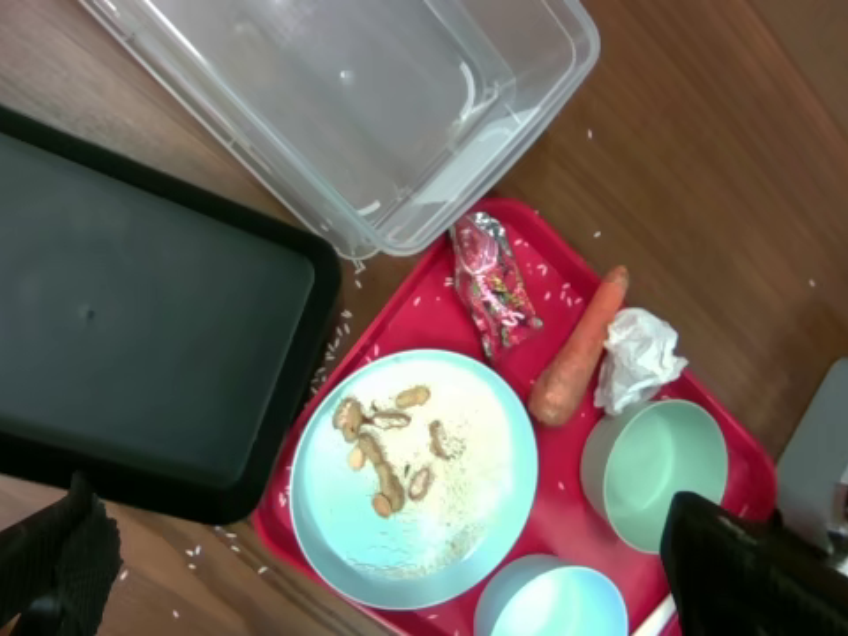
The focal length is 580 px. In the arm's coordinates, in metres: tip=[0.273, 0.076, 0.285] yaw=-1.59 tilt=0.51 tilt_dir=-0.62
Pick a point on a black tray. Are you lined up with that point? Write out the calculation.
Black tray: pixel (80, 315)
Going straight down, the gripper lands at: (253, 351)
Gap right in the image ≈ -0.103 m
Gap up in the image ≈ 0.025 m
Image right, in the arm's axes = (cos(yaw), sin(yaw)) = (cos(-1.59), sin(-1.59)) = (-0.019, -1.000)
Image up, in the arm's axes = (-sin(yaw), cos(yaw)) = (1.000, -0.019)
Move = gap right × image right + gap up × image up = -0.103 × (-0.019, -1.000) + 0.025 × (1.000, -0.019) = (0.027, 0.103) m
New position = tip + move = (0.273, 0.076) + (0.027, 0.103) = (0.300, 0.179) m
Length of the move = √(0.027² + 0.103²) = 0.106 m
Lined up (within 0.02 m)? 0.106 ≥ 0.02, so no
